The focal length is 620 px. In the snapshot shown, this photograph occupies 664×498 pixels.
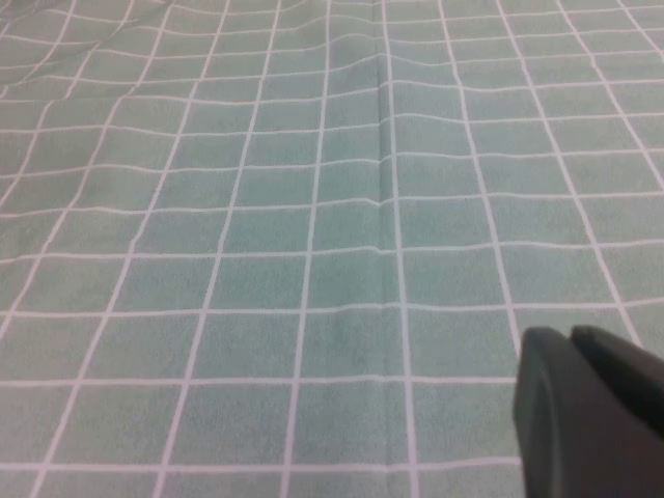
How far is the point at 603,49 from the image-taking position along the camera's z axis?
1.510 ft

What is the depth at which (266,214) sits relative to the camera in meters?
0.354

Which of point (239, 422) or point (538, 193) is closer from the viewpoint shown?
point (239, 422)

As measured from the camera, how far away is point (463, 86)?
0.436m

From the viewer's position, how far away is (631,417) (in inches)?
2.61

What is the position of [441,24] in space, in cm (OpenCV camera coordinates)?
(9.5, -18.8, 51.0)

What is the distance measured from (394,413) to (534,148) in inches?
7.99

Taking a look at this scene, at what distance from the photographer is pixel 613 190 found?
34.5cm

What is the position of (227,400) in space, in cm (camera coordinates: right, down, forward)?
(-4.1, 6.1, 26.6)

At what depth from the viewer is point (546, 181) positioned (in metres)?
0.355

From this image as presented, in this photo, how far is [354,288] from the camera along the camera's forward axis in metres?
0.307

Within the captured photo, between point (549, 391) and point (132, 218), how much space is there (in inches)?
12.50

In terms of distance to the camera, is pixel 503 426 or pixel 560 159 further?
pixel 560 159

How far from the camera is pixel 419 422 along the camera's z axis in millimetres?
250

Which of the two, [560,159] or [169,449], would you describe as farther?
[560,159]

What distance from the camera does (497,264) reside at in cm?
31.0

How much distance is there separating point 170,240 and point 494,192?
18.1cm

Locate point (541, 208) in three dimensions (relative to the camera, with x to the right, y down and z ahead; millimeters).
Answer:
(117, -26, 338)

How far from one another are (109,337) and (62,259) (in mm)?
68

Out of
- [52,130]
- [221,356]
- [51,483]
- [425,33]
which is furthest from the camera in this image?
[425,33]

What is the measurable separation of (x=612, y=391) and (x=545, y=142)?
33.0 cm

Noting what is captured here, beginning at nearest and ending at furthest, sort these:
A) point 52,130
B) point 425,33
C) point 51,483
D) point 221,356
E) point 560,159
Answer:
point 51,483 → point 221,356 → point 560,159 → point 52,130 → point 425,33

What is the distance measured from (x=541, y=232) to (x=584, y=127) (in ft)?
0.350
